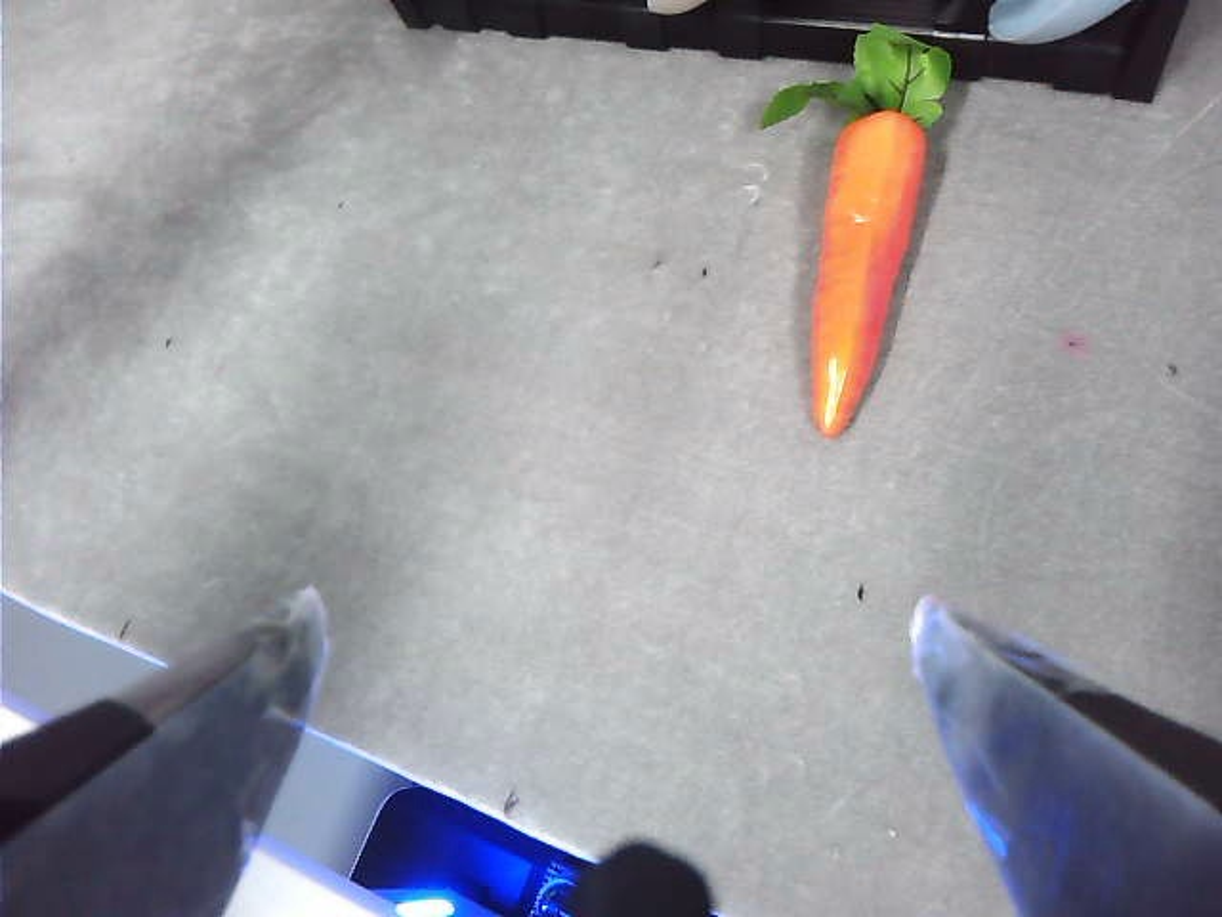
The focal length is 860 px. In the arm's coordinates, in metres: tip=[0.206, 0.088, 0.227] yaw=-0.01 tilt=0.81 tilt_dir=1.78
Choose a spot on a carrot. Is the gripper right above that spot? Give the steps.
Carrot: at (902, 77)
Where the gripper would land: (752, 751)
Gap right in the picture ≈ 0.084 m
Gap up in the picture ≈ 0.275 m
Picture right, in the arm's axes = (cos(yaw), sin(yaw)) = (cos(-0.01), sin(-0.01)) = (1.000, -0.010)
Picture up, in the arm's axes = (-sin(yaw), cos(yaw)) = (0.010, 1.000)
Move = gap right × picture right + gap up × picture up = 0.084 × (1.000, -0.010) + 0.275 × (0.010, 1.000) = (0.087, 0.274) m
New position = tip + move = (0.206, 0.088) + (0.087, 0.274) = (0.293, 0.362) m
Distance to move = √(0.087² + 0.274²) = 0.287 m
Lined up (within 0.02 m)? 0.287 ≥ 0.02, so no
